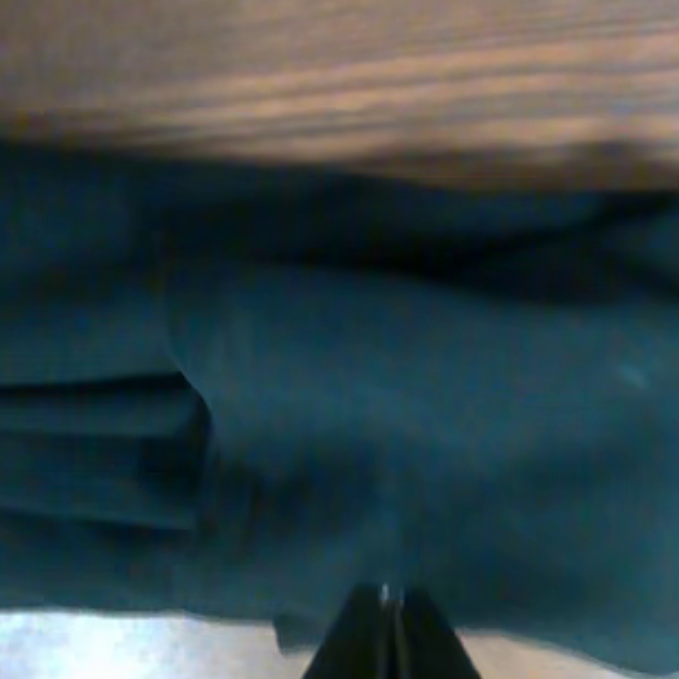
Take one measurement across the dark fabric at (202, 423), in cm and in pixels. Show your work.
Real size ≈ 13.7 cm
Opposite edges: (185, 610), (226, 165)
Size in the image = √((226 − 185)² + (610 − 165)²) = 447 px
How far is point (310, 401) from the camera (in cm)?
19.0
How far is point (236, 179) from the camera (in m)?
0.20
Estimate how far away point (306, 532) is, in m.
0.21
